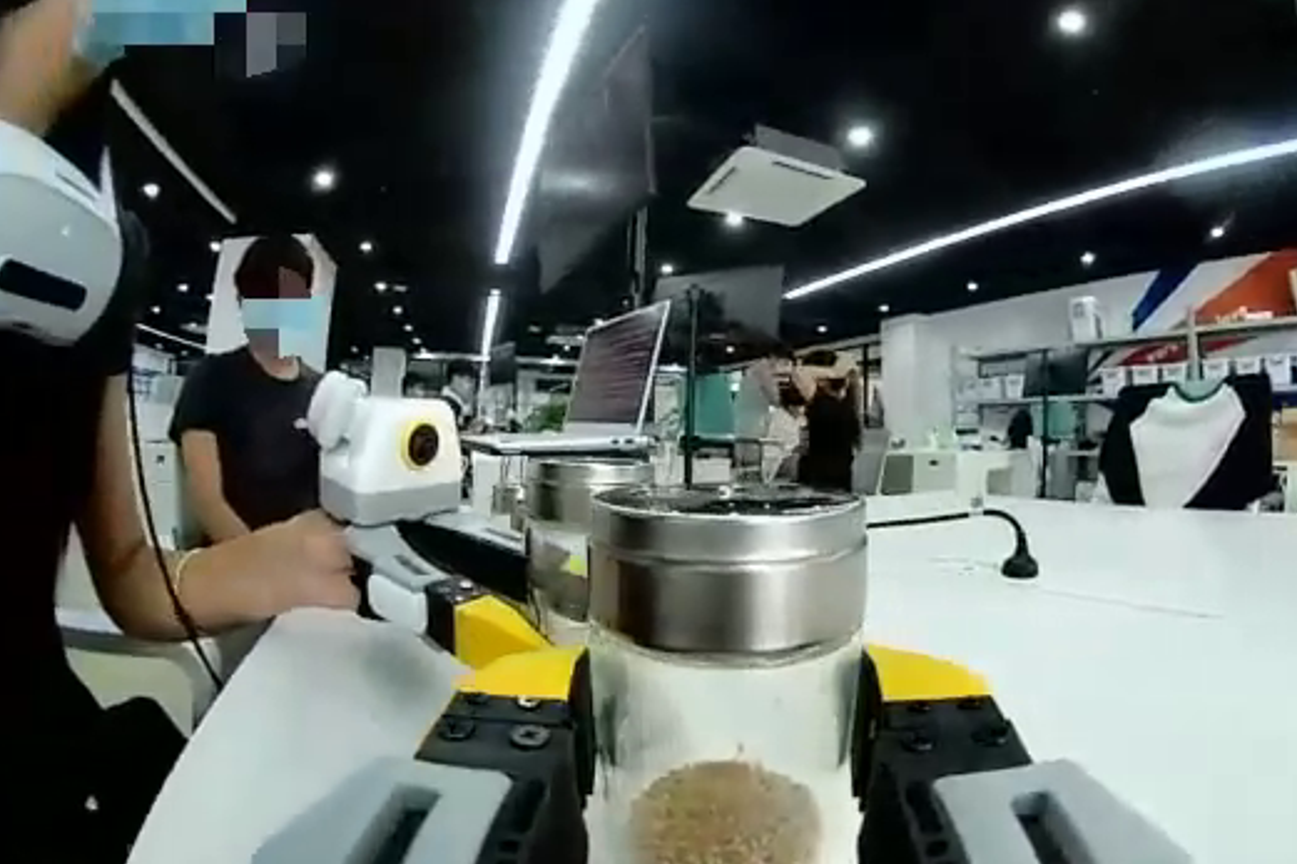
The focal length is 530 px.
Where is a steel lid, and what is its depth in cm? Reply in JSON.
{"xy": [698, 566], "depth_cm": 8.0}
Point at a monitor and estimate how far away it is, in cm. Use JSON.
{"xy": [621, 347], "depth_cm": 99.0}
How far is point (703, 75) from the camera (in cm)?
265.0
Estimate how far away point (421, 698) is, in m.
0.202
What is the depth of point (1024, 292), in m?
4.694
